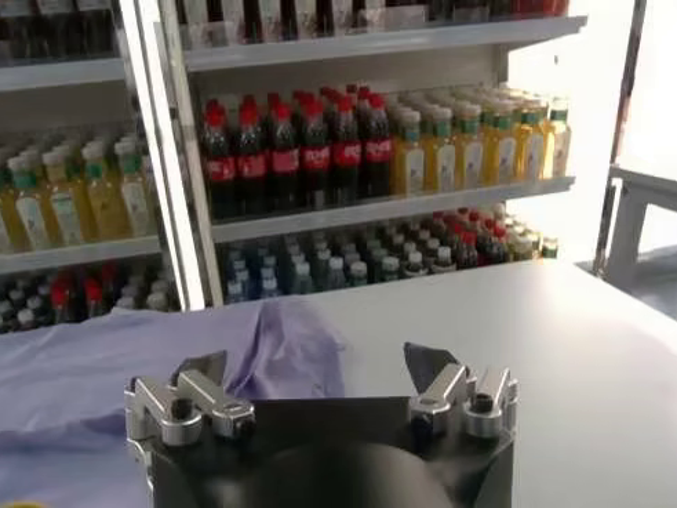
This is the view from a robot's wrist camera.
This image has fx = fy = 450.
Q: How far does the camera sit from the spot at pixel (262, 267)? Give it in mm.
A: 1182
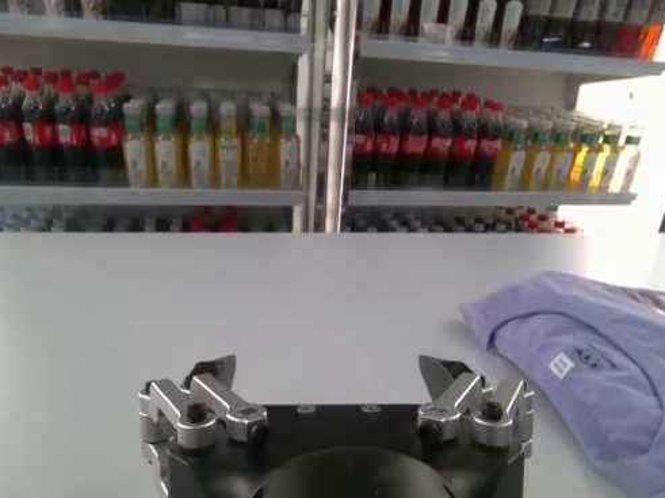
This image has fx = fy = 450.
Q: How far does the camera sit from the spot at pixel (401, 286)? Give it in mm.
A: 507
